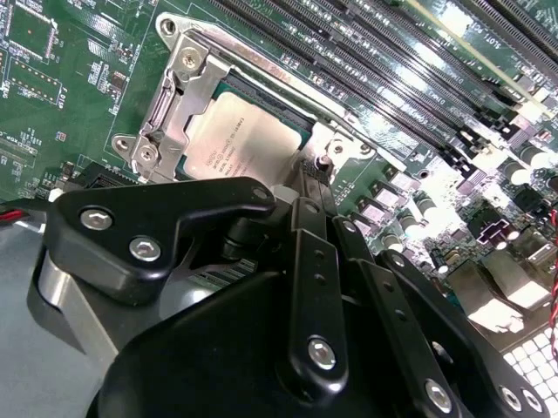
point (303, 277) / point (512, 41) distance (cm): 12
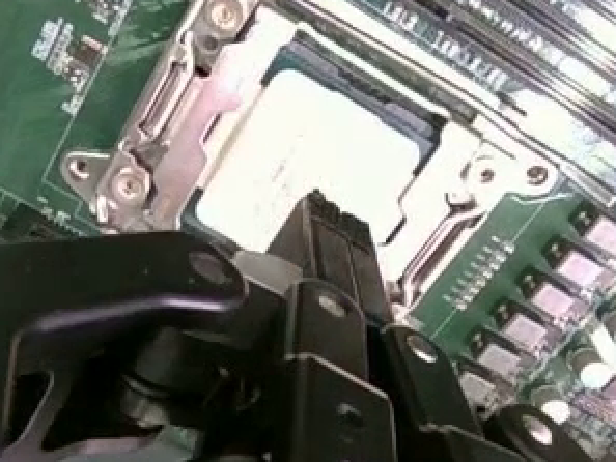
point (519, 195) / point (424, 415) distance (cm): 10
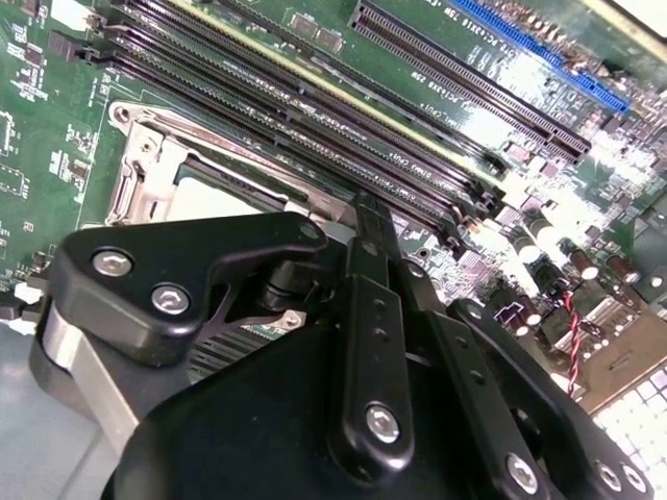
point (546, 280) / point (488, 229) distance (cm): 4
